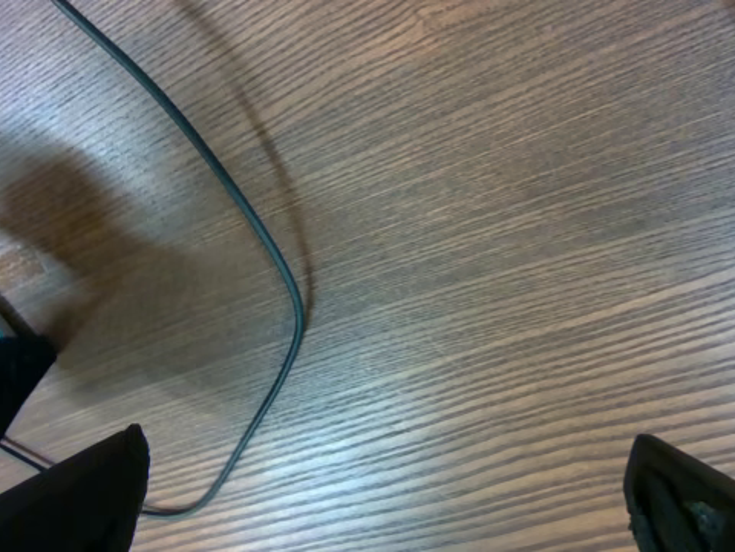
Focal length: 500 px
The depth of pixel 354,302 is 0.221 meters.
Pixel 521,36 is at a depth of 0.171 meters.
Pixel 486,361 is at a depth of 0.217 meters.
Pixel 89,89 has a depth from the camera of 0.213 meters.
